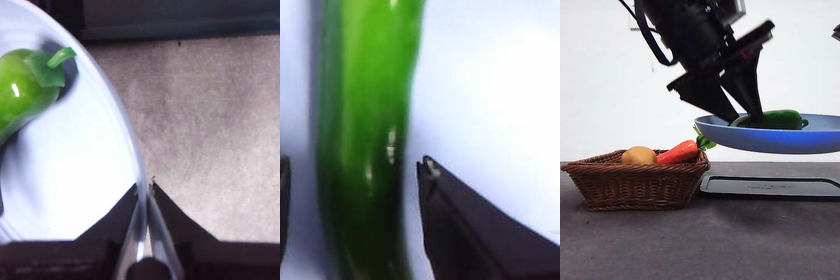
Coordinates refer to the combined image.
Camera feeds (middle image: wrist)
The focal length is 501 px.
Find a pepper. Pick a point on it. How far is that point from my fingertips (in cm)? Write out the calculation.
Where the fingertips would meet: pixel (355, 174), depth ≈ 13.3 cm
Pepper: pixel (377, 84), depth ≈ 14.3 cm
Forward = object depth − fingertip depth = 14.3 − 13.3 = 1.0 cm
Right of the fingertips ≈ 0.6 cm
Down from the fingertips ≈ -2.3 cm
Straight-line distance = √(forward² + right² + down²) = √(1.0² + 0.6² + (-2.3)²) = 2.6 cm
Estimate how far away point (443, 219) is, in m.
0.105
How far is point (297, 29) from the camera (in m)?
0.176
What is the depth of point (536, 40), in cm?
19.8
